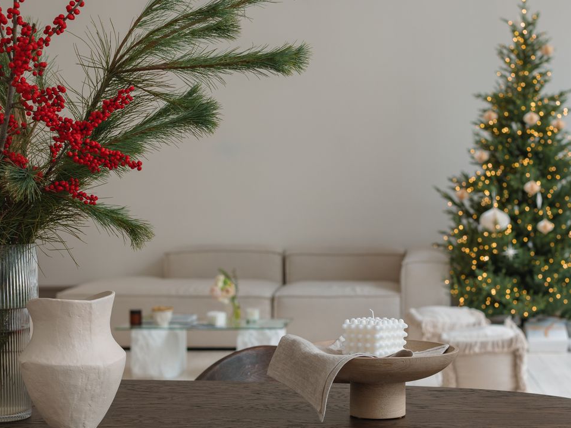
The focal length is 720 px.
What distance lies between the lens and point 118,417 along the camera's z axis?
3.51 ft

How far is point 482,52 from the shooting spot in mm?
5985

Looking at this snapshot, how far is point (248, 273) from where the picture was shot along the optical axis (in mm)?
5926

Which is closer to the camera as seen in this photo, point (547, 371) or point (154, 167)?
point (547, 371)

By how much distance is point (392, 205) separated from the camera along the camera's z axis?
241 inches

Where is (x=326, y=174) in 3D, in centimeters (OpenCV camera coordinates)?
(35, -33, 614)

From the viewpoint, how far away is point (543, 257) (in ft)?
16.2

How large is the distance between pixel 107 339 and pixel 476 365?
2959mm

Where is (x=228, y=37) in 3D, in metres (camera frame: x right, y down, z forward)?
(-0.09, -0.28, 1.13)

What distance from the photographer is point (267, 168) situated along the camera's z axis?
20.2ft

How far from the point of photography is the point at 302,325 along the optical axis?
509 centimetres

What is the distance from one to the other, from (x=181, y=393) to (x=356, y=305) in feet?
12.9

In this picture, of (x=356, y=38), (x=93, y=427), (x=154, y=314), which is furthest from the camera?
(x=356, y=38)

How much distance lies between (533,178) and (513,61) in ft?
2.94

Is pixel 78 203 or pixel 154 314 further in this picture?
pixel 154 314

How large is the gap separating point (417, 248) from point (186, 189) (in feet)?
6.60

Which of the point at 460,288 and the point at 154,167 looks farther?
the point at 154,167

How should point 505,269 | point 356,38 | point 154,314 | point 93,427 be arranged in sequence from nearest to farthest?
point 93,427 < point 154,314 < point 505,269 < point 356,38

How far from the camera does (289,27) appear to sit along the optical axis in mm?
6056

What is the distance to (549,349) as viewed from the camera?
4.99m

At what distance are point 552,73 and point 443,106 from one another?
89 centimetres

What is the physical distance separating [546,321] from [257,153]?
2.62m

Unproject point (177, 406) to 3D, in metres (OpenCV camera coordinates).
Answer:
(-0.17, 0.30, 1.12)
